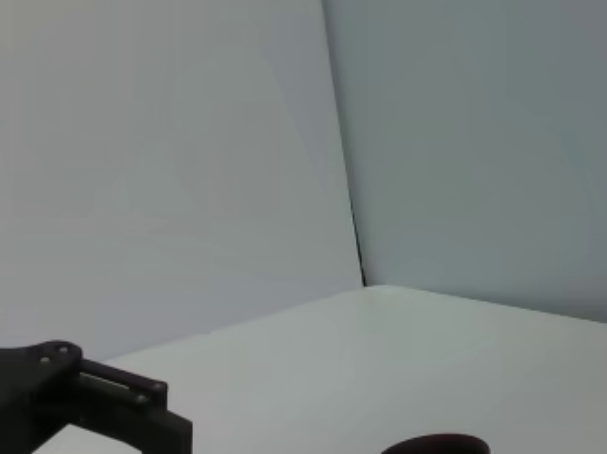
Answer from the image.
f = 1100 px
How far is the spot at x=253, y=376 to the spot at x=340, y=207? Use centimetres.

Around 26.2 cm

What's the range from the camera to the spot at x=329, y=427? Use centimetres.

Around 64.0 cm

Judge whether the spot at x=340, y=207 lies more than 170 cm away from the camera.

Nope

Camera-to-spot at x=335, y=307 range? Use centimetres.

Around 93.4 cm

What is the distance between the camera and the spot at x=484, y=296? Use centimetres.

Around 87.7 cm

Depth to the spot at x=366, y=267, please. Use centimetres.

Around 100.7 cm

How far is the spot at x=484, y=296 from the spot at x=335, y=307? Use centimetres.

Around 13.1 cm

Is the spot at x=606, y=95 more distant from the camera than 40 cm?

Yep

